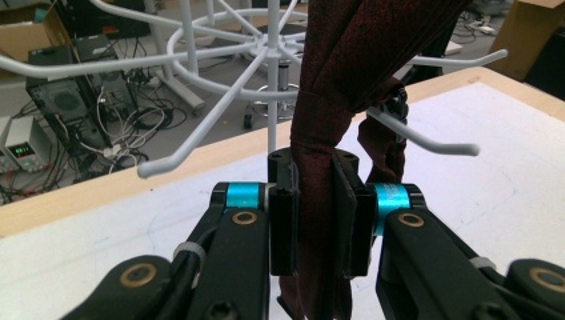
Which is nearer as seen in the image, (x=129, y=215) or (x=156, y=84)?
(x=129, y=215)

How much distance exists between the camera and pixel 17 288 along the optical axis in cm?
25.5

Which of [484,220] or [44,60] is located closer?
[484,220]

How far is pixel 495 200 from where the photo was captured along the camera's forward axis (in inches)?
13.11

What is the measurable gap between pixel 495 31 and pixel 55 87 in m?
3.234

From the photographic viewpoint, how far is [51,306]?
0.804 feet

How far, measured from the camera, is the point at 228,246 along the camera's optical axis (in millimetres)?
63

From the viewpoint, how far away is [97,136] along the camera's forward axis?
1321 mm

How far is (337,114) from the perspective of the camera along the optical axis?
0.088 m

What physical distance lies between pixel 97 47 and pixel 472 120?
157.5 cm

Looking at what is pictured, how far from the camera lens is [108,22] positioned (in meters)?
2.153

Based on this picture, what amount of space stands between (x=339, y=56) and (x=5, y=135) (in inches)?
67.33

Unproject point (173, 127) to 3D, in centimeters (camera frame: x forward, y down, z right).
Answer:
(151.3, -17.2, -57.0)

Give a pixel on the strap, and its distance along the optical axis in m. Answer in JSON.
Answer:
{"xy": [333, 100], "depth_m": 0.085}

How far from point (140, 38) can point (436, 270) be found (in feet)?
8.929

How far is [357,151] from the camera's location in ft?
1.284

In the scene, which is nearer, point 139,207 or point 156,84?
point 139,207

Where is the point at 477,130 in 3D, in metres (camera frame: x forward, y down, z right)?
(0.429, -0.045, 0.292)
